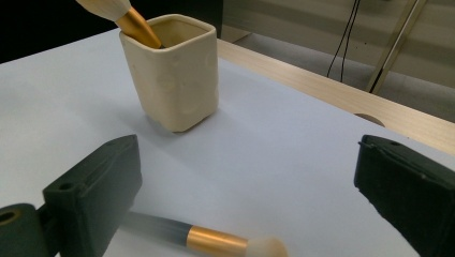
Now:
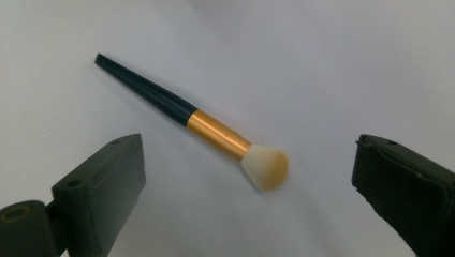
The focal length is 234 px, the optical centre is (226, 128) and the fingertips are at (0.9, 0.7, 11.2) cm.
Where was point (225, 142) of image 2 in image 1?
[224, 245]
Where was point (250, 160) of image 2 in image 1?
[251, 250]
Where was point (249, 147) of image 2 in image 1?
[247, 242]
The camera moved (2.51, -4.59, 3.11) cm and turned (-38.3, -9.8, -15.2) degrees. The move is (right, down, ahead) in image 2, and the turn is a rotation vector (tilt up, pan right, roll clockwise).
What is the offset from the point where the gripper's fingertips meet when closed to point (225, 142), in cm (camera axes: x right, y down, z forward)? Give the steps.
In image 1: (224, 245)
Lens distortion: small
Without the rotation = (224, 245) rotated by (38.3, 9.8, 15.2) degrees = (256, 82)
Shift in y = 82 - 142 = -60 px
Pixels from centre = 82 - 128 = -46 px
Depth = (focal length × move down - pixels from centre × move ahead) / shift = (234 × (-4.59) - (-46) × 3.11) / (-60) = (-1074.06 - (-143.06)) / (-60) = -931 / (-60) = 15.5 cm
Right of the camera = (x - centre x) × depth / focal length = (225 - 226) × 15.5 / 234 = -0.1 cm
Down from the camera = (y - centre y) × depth / focal length = (142 - 128) × 15.5 / 234 = 0.9 cm
Offset = (right, down, depth) - fingertips = (-0.1, 0.9, 15.5) - (0.9, 0.7, 11.2) = (-1.0, 0.2, 4.3) cm
Between the fingers? no
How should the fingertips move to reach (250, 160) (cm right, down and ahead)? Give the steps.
In image 1: (251, 250)
Lens distortion: small
Without the rotation = (251, 250) rotated by (38.3, 9.8, 15.2) degrees = (278, 93)
Shift in y = 93 - 160 = -67 px
Pixels from centre = 93 - 128 = -35 px
Depth = (focal length × move down - pixels from centre × move ahead) / shift = (234 × (-4.59) - (-35) × 3.11) / (-67) = (-1074.06 - (-108.85)) / (-67) = -965.21 / (-67) = 14.4 cm
Right of the camera = (x - centre x) × depth / focal length = (250 - 226) × 14.4 / 234 = 1.5 cm
Down from the camera = (y - centre y) × depth / focal length = (160 - 128) × 14.4 / 234 = 2.0 cm
Offset = (right, down, depth) - fingertips = (1.5, 2.0, 14.4) - (0.9, 0.7, 11.2) = (0.6, 1.3, 3.2) cm
Between the fingers? no
